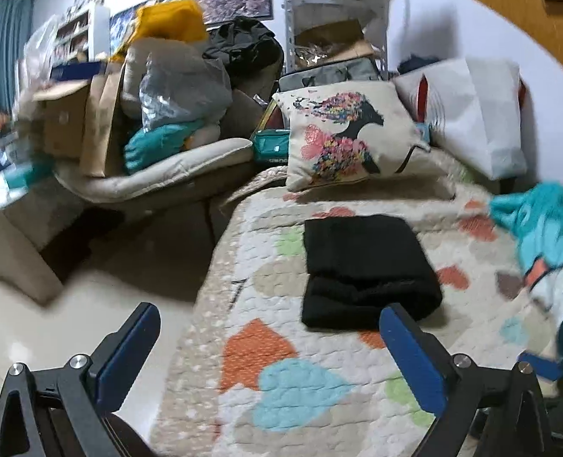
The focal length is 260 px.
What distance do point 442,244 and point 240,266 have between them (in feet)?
1.183

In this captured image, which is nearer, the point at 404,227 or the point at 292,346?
the point at 292,346

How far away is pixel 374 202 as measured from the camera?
21.41 inches

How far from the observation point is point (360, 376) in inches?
9.04

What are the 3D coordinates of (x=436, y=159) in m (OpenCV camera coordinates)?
(0.369, -0.163, 0.525)

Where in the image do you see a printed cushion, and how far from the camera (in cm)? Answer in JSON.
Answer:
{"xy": [348, 133], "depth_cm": 53.2}

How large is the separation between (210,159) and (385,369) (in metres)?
0.563

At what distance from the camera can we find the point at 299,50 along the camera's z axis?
888 mm

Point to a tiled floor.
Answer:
[17, 316]

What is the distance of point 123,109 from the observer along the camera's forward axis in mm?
697

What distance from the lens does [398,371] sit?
0.229m

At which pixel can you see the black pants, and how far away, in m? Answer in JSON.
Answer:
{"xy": [364, 269], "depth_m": 0.291}

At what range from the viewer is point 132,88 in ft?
2.189

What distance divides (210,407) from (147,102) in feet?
2.437

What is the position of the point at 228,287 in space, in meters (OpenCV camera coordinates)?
(-0.078, 0.087, 0.373)

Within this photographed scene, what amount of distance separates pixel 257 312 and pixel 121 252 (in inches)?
38.72

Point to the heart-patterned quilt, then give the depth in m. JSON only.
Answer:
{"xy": [293, 384], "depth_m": 0.229}

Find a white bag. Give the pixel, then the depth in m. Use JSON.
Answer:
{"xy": [479, 120], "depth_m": 0.493}

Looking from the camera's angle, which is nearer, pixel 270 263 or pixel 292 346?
pixel 292 346

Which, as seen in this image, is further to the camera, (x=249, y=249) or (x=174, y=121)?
(x=174, y=121)

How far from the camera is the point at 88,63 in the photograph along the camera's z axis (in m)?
0.549

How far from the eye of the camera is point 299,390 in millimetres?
222
